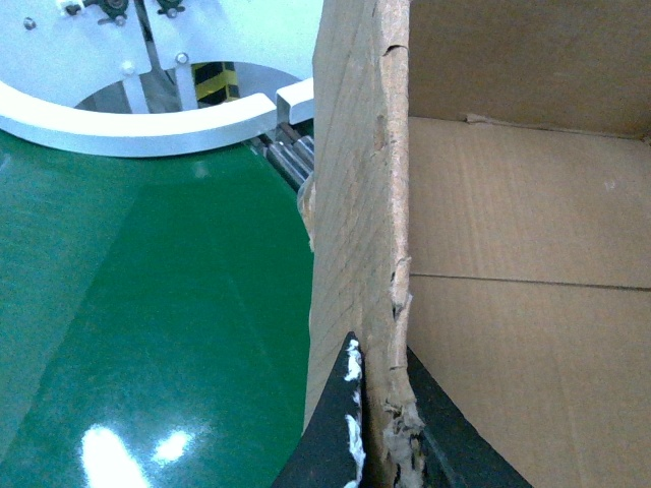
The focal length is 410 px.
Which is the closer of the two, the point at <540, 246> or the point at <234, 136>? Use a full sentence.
Between the point at <540, 246> and the point at <234, 136>, the one closer to the camera is the point at <540, 246>.
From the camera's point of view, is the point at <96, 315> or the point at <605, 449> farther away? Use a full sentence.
Measured from the camera, the farther of the point at <605, 449> and the point at <96, 315> is the point at <96, 315>.
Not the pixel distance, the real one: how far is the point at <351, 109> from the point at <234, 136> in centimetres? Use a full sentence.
Between the point at <351, 109> and the point at <234, 136>, the distance is 40.7 cm.
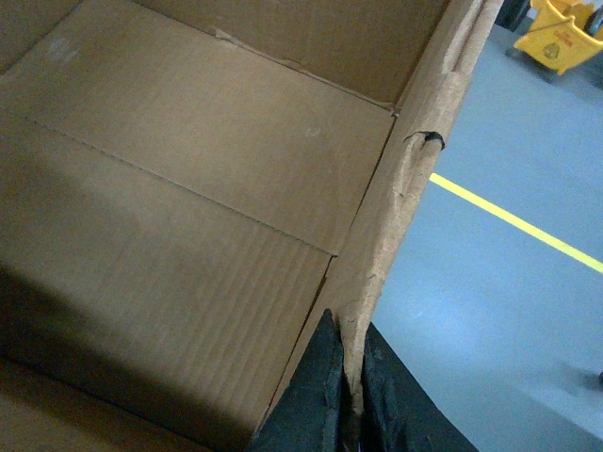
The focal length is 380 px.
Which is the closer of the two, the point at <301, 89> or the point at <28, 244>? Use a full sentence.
Between the point at <301, 89> and the point at <28, 244>, the one closer to the camera is the point at <28, 244>.
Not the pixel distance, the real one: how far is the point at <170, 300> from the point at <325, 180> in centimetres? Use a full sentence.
Between the point at <170, 300> and the point at <325, 180>, the distance is 14.3 cm.
